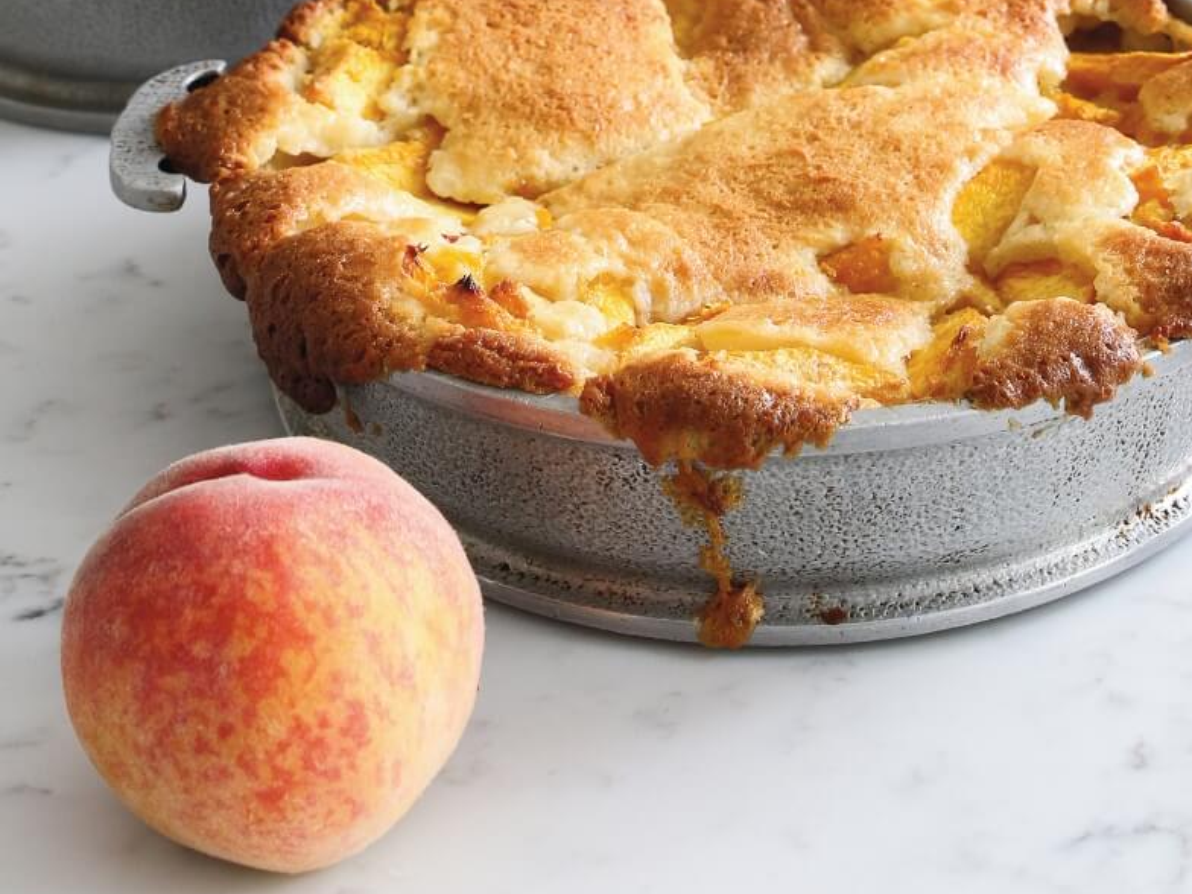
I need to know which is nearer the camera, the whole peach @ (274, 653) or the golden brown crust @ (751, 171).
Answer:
whole peach
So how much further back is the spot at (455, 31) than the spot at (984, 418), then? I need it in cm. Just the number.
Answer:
12.3
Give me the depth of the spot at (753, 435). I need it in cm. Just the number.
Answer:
58.3
